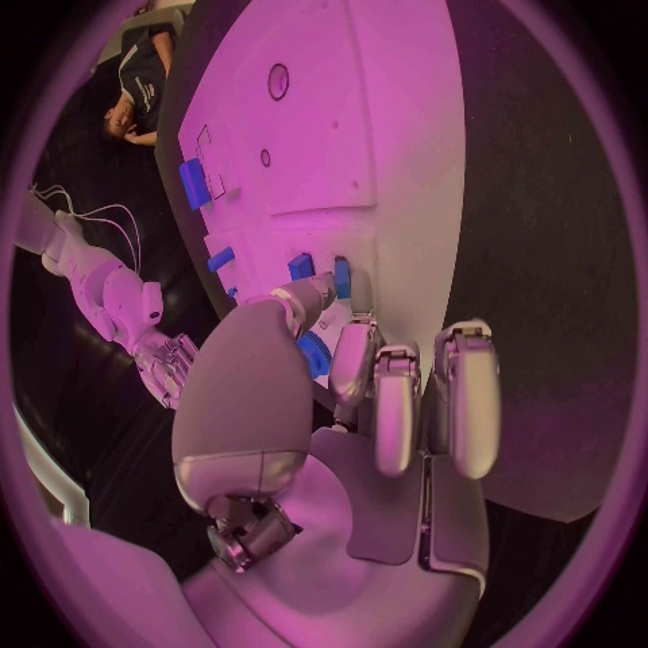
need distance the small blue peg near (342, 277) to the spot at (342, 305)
approx. 4.6 cm
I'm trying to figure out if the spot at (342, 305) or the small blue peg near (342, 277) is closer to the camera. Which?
the small blue peg near (342, 277)
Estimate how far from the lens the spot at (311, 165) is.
approx. 10.6 cm
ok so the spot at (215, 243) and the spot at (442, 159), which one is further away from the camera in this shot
the spot at (215, 243)
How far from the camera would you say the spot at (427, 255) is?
approx. 10.0 cm
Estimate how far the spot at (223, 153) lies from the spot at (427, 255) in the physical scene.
approx. 21.0 cm
